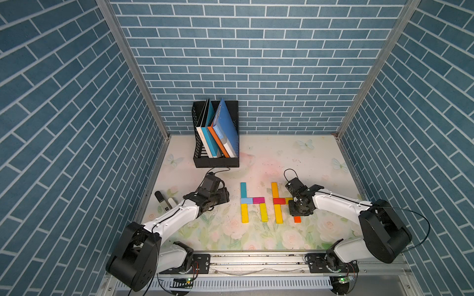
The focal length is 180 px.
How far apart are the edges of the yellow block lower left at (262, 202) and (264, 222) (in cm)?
9.4
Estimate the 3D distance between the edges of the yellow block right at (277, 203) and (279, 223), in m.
0.09
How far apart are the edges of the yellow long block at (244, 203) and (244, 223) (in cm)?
9.1
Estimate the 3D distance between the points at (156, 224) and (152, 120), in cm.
81.5
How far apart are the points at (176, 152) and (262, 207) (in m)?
0.63
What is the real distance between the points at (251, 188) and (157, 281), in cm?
56.0
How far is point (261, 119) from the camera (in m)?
1.18
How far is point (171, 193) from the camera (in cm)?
96.5
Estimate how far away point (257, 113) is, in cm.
113.7
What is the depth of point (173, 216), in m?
0.52
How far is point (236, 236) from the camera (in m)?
0.82
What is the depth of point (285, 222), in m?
0.87
